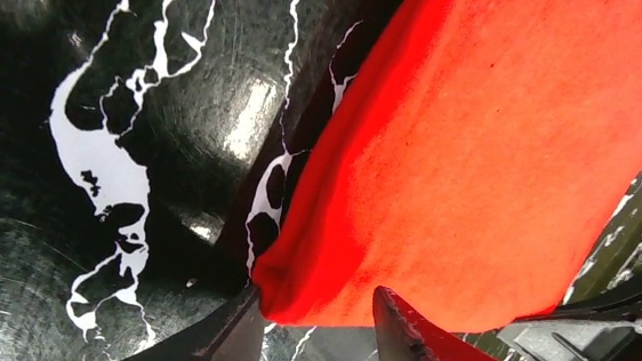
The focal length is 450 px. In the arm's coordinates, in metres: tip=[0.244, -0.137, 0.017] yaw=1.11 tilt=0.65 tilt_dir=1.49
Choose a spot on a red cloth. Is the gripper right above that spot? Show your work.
Red cloth: pixel (499, 118)
Going straight down, the gripper lands at: (314, 299)
Offset right in the picture ≈ 0.079 m
Offset up in the picture ≈ 0.047 m
Picture right, in the arm's axes = (cos(yaw), sin(yaw)) = (cos(1.11), sin(1.11)) = (0.445, 0.896)
Picture up, in the arm's axes = (-sin(yaw), cos(yaw)) = (-0.896, 0.445)
Move = offset right × picture right + offset up × picture up = 0.079 × (0.445, 0.896) + 0.047 × (-0.896, 0.445) = (-0.007, 0.092) m
Goal = tip + move = (0.244, -0.137) + (-0.007, 0.092) = (0.237, -0.045) m
Length of the move = √((-0.007)² + 0.092²) = 0.092 m
Lined up (within 0.02 m)? 0.092 ≥ 0.02, so no
